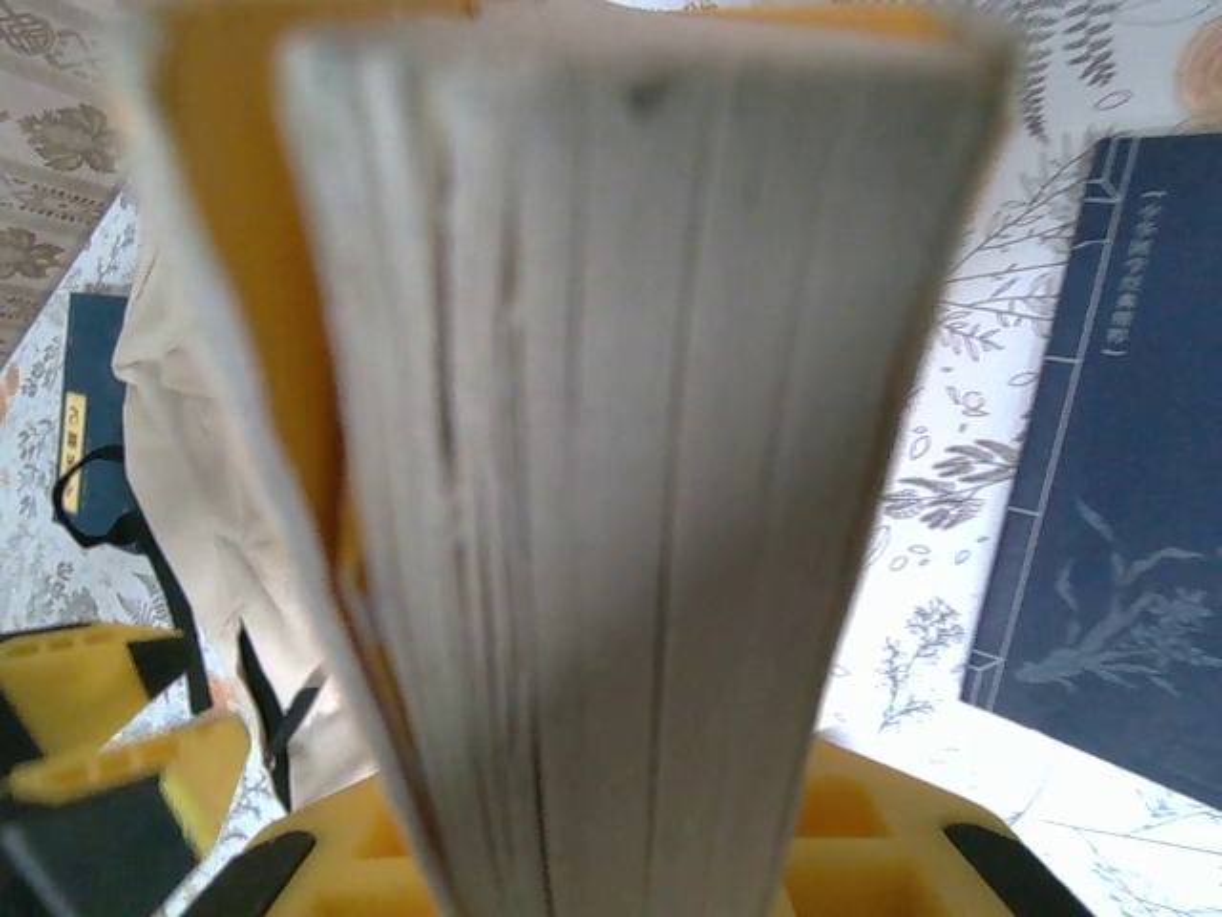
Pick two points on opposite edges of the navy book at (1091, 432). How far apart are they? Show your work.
Physical size ≈ 18.6 cm
Edges: (1091, 159), (1091, 753)
Size in pixels = 753 − 159 = 594 px
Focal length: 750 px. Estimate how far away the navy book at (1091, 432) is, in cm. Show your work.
Distance = focal length × physical size ÷ size in pixels = 750 × 18.6 ÷ 594 = 23.5 cm
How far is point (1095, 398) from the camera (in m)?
0.226
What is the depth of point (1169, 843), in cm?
22.6
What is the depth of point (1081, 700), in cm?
22.7
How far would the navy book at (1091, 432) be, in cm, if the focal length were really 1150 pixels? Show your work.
Distance = focal length × physical size ÷ size in pixels = 1150 × 18.6 ÷ 594 = 36.0 cm
